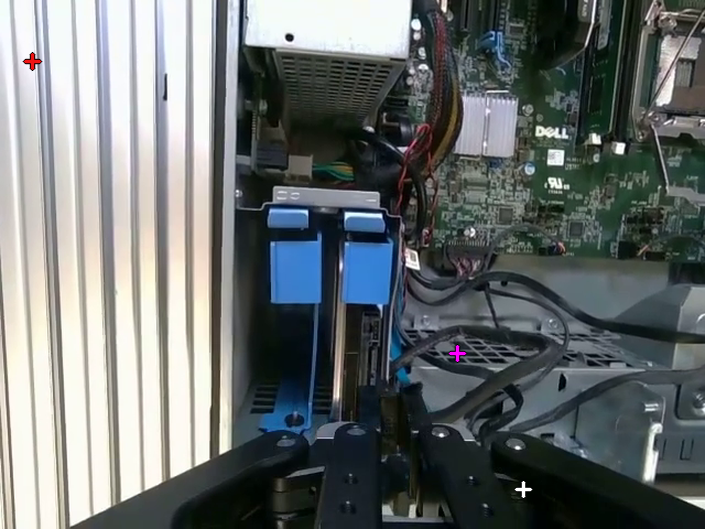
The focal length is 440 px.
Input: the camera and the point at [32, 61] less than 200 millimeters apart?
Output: No.
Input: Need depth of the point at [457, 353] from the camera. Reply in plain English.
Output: Close to 286 millimeters.
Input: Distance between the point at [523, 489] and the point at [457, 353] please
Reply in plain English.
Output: I'd say 199 millimeters.
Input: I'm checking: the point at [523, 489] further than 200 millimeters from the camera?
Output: No.
